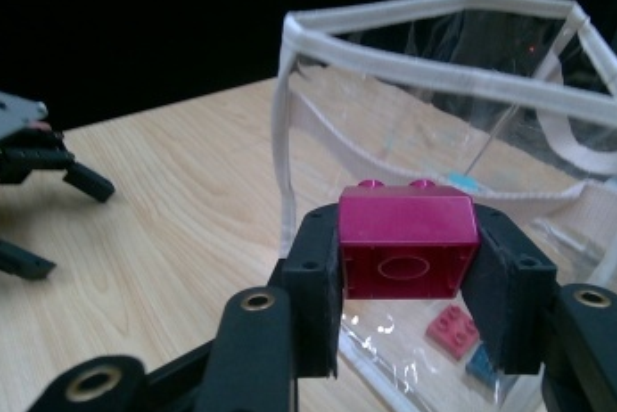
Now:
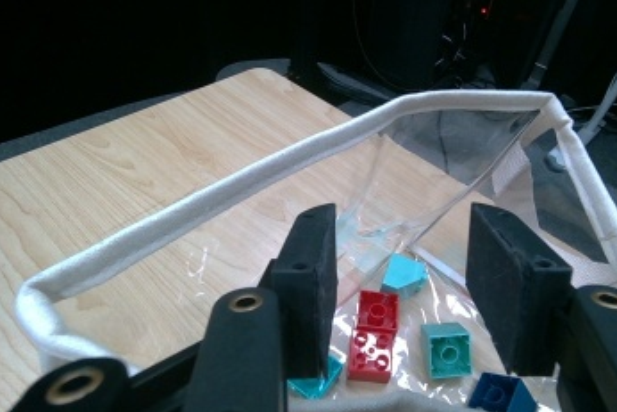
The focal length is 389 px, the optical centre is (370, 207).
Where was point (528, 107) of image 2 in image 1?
[556, 14]
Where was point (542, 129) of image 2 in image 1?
[569, 36]
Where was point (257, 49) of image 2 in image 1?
hidden
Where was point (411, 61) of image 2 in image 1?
hidden
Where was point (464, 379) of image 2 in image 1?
hidden
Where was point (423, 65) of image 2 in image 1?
hidden
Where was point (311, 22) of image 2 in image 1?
hidden
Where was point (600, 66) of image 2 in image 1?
out of view
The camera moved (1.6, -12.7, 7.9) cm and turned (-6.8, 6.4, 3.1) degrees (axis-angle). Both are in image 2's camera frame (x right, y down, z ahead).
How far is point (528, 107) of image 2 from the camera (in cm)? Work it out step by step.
Match in image 1: (556, 14)
Lens distortion: small
With the camera's turn undone = (556, 14) rotated by (6.8, -6.4, -3.1) degrees = (504, -46)
Parallax in y = -46 - 107 = -153 px
Pixels from centre = -46 - 207 = -253 px
Depth = (focal length * move down - pixels from centre * move ahead) / parallax = (389 * (-12.7) - (-253) * 7.9) / (-153) = (-4940.3 - (-1998.7)) / (-153) = -2941.6 / (-153) = 19.2 cm
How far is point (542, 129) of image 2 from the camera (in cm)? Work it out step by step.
Match in image 1: (569, 36)
Lens distortion: small
With the camera's turn undone = (569, 36) rotated by (6.8, -6.4, -3.1) degrees = (517, -22)
Parallax in y = -22 - 129 = -151 px
Pixels from centre = -22 - 207 = -229 px
Depth = (focal length * move down - pixels from centre * move ahead) / parallax = (389 * (-12.7) - (-229) * 7.9) / (-151) = (-4940.3 - (-1809.1)) / (-151) = -3131.2 / (-151) = 20.7 cm
